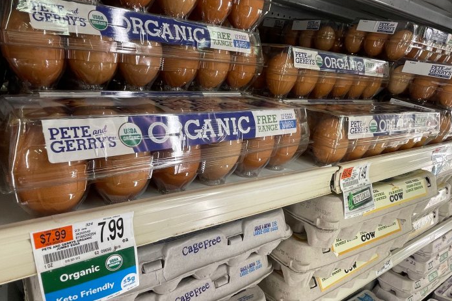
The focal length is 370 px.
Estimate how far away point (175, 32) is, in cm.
36.6
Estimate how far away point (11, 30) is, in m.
0.285
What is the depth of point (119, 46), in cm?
33.4
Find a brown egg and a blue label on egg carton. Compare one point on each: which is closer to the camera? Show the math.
Brown egg: at (46, 177), depth ~ 27.1 cm
Blue label on egg carton: at (157, 132), depth ~ 31.4 cm
Depths: 27.1 < 31.4
Answer: brown egg
